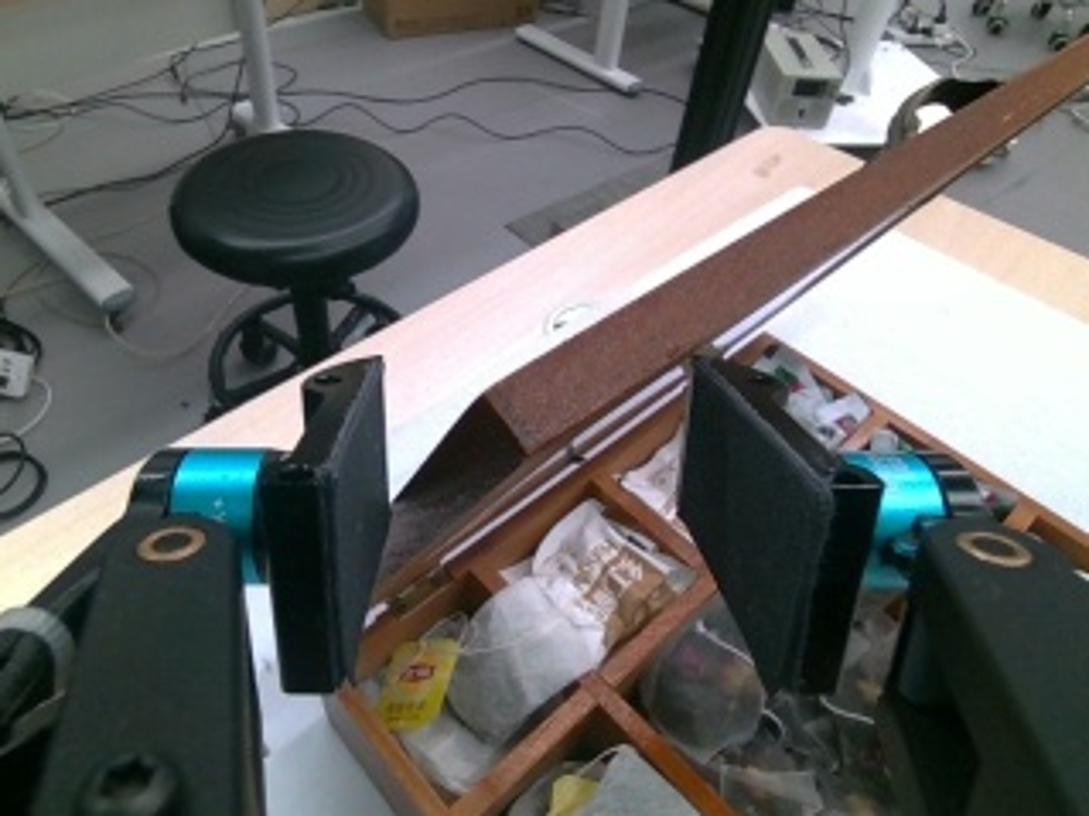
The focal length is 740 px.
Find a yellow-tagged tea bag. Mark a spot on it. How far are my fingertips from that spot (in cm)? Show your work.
Where the fingertips would meet: pixel (537, 422), depth ≈ 11.2 cm
Yellow-tagged tea bag: pixel (425, 660), depth ≈ 24.7 cm
Forward = object depth - fingertip depth = 24.7 - 11.2 = 13.5 cm
Right of the fingertips ≈ -2.5 cm
Down from the fingertips ≈ 8.2 cm
Straight-line distance = √(forward² + right² + down²) = √(13.5² + (-2.5)² + 8.2²) = 16.0 cm
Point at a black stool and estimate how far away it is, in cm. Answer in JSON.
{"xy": [298, 199], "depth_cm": 91.4}
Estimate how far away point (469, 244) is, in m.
1.591
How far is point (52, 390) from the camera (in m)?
1.275
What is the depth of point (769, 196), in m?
0.578
